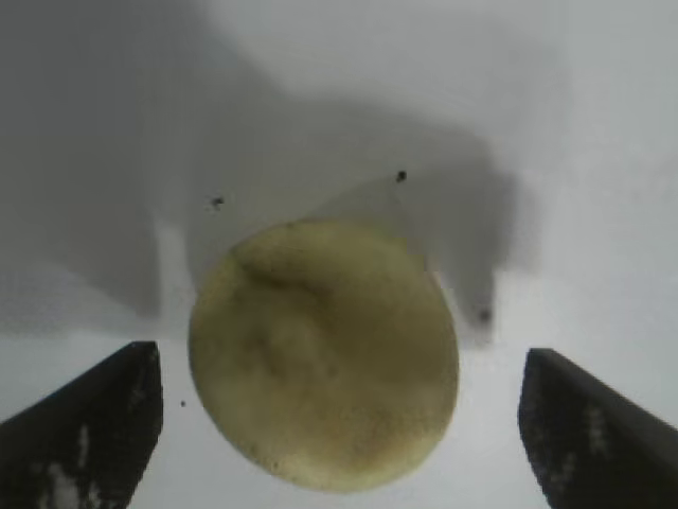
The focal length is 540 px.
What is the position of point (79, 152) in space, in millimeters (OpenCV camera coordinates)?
(-65, -22, 135)

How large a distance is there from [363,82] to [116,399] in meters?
0.085

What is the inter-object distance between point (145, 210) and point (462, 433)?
108 mm

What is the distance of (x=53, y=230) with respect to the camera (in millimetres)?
142

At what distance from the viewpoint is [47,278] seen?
14.6 centimetres

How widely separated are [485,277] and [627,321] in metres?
0.040

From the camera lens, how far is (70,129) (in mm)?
134

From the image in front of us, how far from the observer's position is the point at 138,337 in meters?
0.150

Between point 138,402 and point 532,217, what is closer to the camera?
point 138,402

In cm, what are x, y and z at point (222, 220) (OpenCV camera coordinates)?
(-3.0, -0.6, 13.9)

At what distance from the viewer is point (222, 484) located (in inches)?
6.60

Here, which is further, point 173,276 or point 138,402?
point 173,276

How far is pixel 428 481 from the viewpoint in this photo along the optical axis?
0.540 feet

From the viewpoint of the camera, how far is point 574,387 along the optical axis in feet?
0.326

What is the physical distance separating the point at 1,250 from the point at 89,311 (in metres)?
0.027

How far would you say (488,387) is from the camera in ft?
0.499

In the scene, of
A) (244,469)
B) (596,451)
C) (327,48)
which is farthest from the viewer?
(244,469)

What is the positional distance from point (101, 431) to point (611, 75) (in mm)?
129

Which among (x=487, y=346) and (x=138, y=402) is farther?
(x=487, y=346)

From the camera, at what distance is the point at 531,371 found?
116mm

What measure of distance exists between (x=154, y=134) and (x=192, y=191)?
1.6cm

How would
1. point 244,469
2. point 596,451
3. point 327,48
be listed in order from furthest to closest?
point 244,469, point 327,48, point 596,451

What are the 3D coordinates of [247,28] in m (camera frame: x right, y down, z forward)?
(-0.022, -0.049, 0.125)
